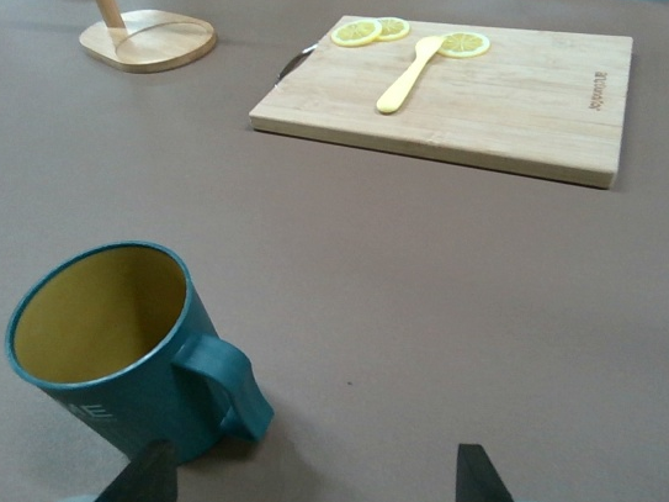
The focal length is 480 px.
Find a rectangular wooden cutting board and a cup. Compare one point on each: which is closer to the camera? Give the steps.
Rectangular wooden cutting board: at (534, 107), depth ≈ 42.6 cm
Cup: at (112, 333), depth ≈ 26.4 cm
Comparison: 26.4 < 42.6
Answer: cup
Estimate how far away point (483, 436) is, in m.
0.257
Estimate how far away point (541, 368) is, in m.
0.280
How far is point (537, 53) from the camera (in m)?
0.489
